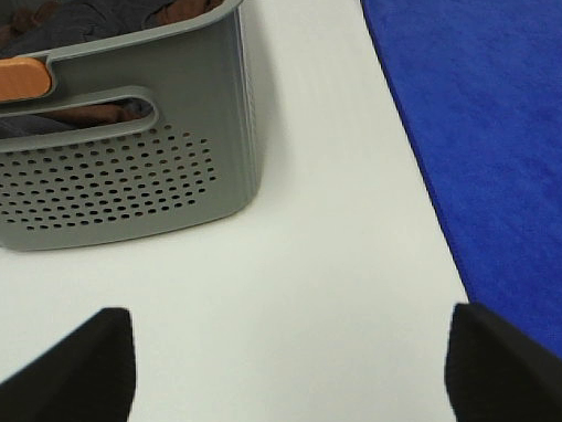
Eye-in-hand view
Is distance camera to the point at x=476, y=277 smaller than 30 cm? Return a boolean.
False
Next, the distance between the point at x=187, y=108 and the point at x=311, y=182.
16.4 cm.
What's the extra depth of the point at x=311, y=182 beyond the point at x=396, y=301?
8.0 cm.
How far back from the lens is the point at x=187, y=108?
35.4 cm.
